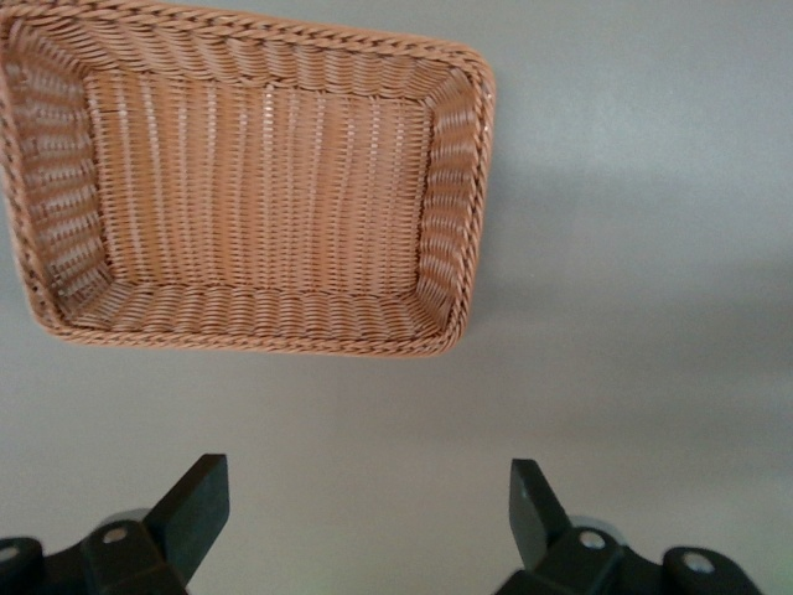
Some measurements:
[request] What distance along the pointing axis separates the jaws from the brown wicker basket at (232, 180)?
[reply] 25.0 cm.
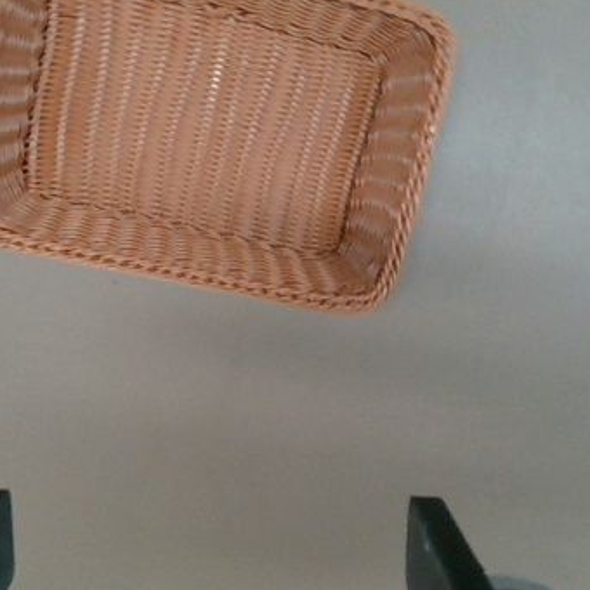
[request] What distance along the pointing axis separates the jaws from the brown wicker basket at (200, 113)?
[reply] 39.9 cm.
